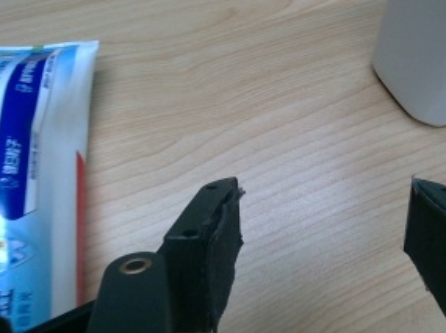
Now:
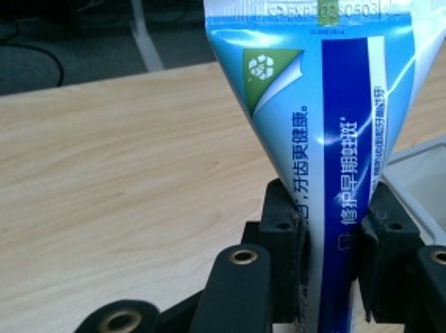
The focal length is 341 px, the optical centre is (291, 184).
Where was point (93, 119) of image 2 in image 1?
out of view
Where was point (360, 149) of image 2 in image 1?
moved
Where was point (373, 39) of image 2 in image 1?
moved
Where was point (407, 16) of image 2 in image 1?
moved
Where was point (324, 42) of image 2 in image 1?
moved
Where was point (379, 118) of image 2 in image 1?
moved
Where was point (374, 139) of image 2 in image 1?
moved
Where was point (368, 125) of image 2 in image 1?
moved
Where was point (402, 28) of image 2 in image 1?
moved
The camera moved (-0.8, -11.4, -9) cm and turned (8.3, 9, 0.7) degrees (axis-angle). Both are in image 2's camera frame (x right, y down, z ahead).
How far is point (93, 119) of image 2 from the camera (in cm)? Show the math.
Match in image 1: out of view, so can't triangulate
Depth by eye ≈ 37.3 cm
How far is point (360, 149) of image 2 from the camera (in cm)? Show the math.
Match in image 1: it moved, so can't triangulate
Depth by eye ≈ 8.2 cm
